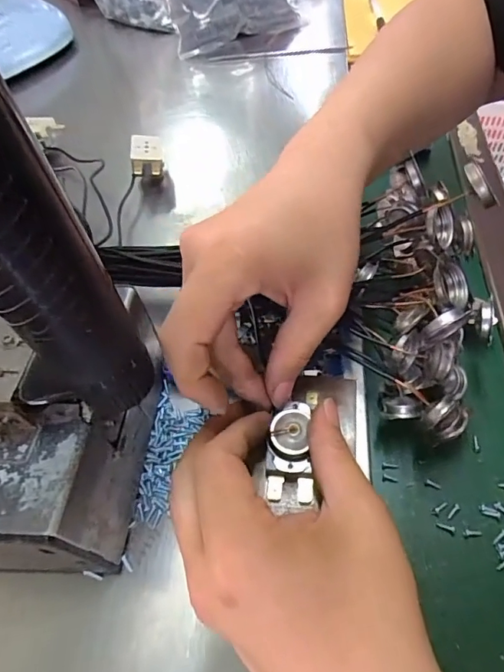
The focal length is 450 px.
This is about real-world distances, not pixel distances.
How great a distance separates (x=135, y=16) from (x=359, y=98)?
51.5 cm

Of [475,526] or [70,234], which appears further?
[475,526]

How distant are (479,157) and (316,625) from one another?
434 mm

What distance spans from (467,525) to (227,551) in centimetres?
15.8

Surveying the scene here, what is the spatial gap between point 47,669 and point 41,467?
10.3 centimetres

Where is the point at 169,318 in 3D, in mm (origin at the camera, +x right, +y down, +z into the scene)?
(-33, -8, 187)

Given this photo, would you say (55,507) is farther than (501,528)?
No

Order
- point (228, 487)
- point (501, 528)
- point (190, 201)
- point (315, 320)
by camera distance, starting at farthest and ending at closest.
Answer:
1. point (190, 201)
2. point (501, 528)
3. point (315, 320)
4. point (228, 487)

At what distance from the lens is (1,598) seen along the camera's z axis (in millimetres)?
238

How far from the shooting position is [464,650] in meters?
0.22

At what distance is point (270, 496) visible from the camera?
22.7 centimetres

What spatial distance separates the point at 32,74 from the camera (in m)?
0.57

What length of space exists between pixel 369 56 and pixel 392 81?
0.03m

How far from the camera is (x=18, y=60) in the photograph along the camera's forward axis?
0.55 metres

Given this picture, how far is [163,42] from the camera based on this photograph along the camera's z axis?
24.28 inches

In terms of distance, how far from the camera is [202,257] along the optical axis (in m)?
0.18

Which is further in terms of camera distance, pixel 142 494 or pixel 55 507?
pixel 142 494

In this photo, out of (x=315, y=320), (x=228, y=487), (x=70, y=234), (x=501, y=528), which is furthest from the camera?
(x=501, y=528)

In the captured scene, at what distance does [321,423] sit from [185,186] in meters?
0.71

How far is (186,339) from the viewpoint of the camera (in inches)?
7.19

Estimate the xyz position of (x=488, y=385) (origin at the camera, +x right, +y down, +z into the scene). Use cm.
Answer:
(15.8, 3.2, 29.1)

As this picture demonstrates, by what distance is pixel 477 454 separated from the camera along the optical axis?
0.892 feet

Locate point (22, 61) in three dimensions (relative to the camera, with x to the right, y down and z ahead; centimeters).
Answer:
(-27.4, -33.2, 55.4)
